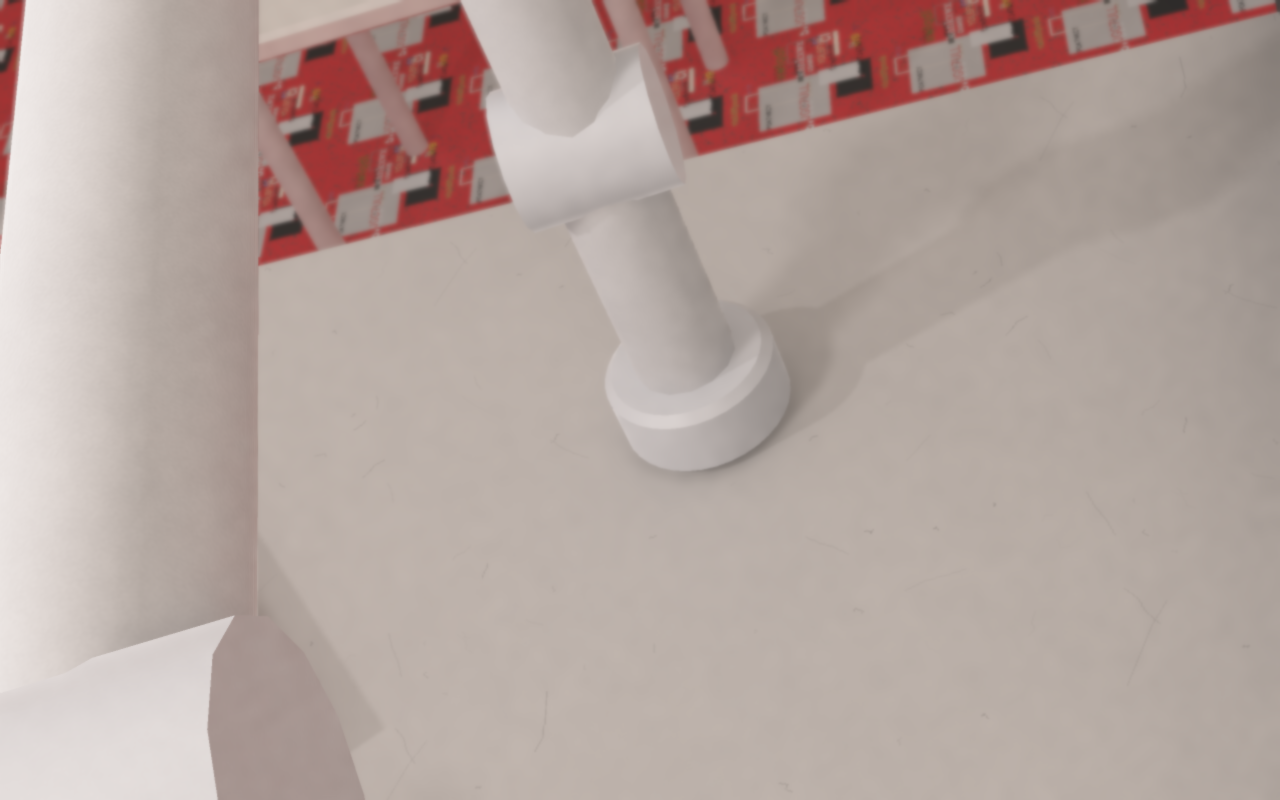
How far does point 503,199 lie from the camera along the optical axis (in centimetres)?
261.2

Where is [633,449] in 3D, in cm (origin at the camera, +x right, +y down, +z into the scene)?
(-0.3, 2.1, 97.5)

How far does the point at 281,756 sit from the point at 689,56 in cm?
241.4

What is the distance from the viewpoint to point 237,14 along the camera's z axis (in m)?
0.422

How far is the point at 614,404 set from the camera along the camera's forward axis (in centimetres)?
95.6

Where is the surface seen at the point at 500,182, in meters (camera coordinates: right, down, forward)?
(-0.163, -0.253, 2.636)

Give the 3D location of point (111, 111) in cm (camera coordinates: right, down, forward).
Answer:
(-9.1, -4.9, 38.7)

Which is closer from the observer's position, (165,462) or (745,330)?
(165,462)

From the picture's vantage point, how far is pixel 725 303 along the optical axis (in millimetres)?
972

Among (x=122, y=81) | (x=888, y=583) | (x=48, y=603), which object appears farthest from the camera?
(x=888, y=583)

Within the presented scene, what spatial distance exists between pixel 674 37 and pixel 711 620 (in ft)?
6.210

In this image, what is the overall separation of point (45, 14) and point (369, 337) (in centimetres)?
68.2

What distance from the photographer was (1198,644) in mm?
818

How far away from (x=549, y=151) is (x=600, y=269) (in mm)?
68

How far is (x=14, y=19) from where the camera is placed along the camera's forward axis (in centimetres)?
328.5

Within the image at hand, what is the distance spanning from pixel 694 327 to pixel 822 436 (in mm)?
75

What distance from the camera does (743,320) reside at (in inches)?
37.85

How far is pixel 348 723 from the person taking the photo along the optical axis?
92.6cm

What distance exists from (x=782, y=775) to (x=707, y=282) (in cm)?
20.9

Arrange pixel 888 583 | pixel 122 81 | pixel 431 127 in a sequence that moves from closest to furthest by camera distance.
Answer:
pixel 122 81 → pixel 888 583 → pixel 431 127

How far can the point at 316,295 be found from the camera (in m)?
1.129
